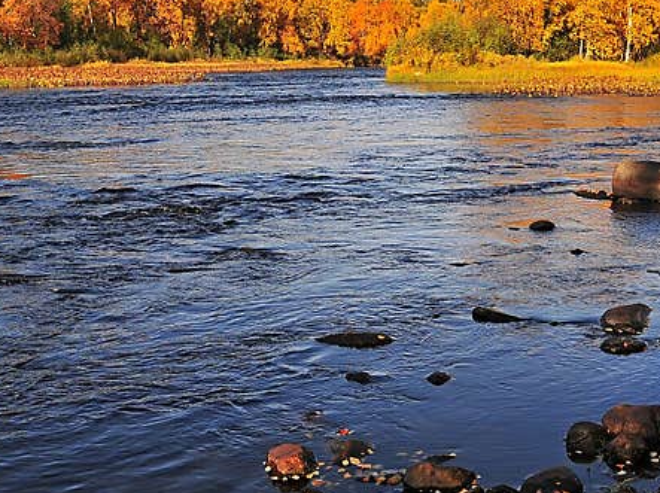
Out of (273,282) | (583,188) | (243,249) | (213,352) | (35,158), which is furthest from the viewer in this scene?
(35,158)

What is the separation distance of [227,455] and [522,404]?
3665 mm

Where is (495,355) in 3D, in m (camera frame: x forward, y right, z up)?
(13.46, 2.39, -1.57)

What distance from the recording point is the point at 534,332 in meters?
14.5

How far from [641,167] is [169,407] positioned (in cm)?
1881

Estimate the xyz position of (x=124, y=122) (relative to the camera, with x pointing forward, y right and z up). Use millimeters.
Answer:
(55824, -11614, 7058)

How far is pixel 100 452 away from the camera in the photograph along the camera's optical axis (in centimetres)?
1060

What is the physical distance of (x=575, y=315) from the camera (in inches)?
610

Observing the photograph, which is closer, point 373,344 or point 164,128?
point 373,344

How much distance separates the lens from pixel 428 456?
10034mm

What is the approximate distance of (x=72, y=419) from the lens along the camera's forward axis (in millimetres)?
11624

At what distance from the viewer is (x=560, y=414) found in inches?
438

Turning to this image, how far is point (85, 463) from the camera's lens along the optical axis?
1029cm

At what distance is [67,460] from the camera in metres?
10.4

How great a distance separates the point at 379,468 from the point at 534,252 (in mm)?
11775

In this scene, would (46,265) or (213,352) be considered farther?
(46,265)

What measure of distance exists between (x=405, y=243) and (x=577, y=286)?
5.44 metres

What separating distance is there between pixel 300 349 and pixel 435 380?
8.28 feet

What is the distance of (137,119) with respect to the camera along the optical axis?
5783 cm

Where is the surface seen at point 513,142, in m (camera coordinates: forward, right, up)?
(44.21, 8.69, 4.96)

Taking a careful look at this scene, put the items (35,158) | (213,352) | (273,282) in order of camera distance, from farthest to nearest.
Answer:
(35,158)
(273,282)
(213,352)

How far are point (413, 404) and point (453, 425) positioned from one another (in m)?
0.84

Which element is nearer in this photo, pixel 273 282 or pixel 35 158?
pixel 273 282
